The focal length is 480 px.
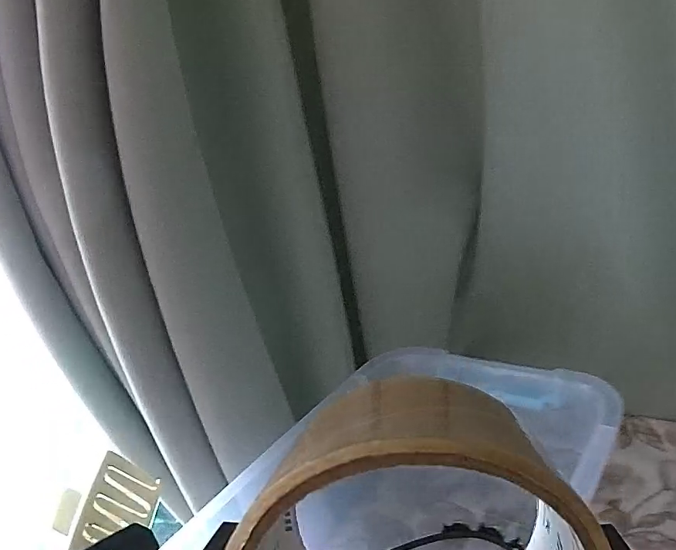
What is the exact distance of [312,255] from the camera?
439mm

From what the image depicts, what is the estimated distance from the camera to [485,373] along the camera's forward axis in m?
0.341

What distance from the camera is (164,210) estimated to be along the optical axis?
29.4 cm

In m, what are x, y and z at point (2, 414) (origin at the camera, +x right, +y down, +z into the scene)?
(-0.414, 0.131, 0.454)

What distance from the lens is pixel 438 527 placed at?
384 millimetres

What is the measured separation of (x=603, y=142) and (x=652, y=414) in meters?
0.298

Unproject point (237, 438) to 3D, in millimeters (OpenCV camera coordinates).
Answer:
(-79, 119, 339)

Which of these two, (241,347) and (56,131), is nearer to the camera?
(56,131)

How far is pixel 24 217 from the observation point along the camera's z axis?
0.340 m

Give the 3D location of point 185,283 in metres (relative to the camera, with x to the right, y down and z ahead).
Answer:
(-0.102, 0.002, 0.307)

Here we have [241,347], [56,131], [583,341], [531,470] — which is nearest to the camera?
[531,470]

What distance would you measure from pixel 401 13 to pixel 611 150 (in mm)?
210

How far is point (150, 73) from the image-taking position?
275 mm

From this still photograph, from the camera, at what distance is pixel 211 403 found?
1.069ft

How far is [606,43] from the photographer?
297 millimetres

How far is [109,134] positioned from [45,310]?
0.552 ft

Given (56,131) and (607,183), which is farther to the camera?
(607,183)

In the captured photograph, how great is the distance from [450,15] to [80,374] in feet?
1.418

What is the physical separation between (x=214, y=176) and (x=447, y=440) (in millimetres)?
348

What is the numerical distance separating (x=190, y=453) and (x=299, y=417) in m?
0.154

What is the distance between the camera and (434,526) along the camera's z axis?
1.266 feet

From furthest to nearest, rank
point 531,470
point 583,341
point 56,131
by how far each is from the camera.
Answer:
point 583,341
point 56,131
point 531,470
